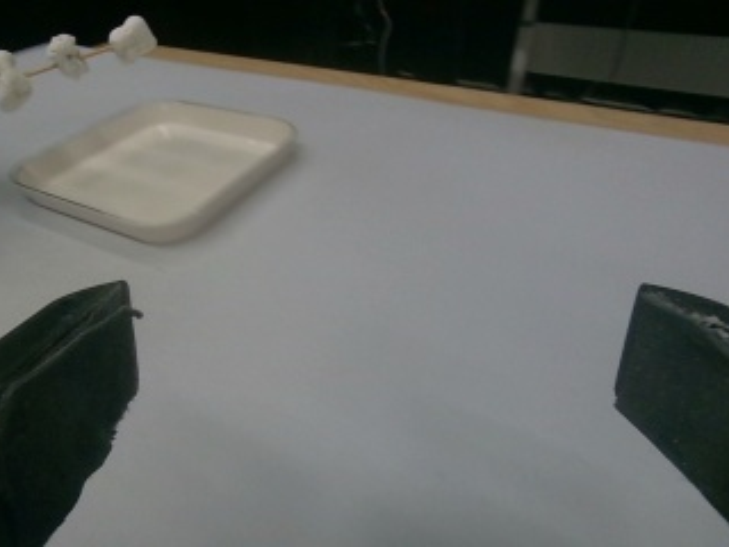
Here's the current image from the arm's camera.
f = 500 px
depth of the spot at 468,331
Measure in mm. Its depth is about 226 mm.
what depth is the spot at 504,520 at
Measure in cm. It's roughly 16.2 cm from the lens.
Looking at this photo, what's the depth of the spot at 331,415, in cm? The camera is 19.0 cm from the spot at 331,415.
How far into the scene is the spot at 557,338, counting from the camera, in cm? Looks like 22.4 cm.
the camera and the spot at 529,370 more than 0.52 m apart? no
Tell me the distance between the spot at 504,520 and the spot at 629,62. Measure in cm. 174.3 cm or so.
